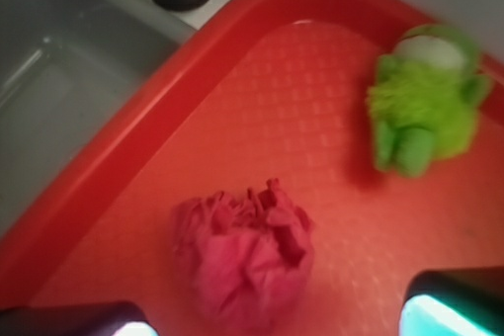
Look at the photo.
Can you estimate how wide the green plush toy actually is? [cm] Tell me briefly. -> Measured across, the green plush toy comes to 4.2 centimetres.
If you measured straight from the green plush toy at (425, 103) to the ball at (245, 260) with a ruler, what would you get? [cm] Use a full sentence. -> The straight-line distance between the green plush toy and the ball is 8.6 centimetres.
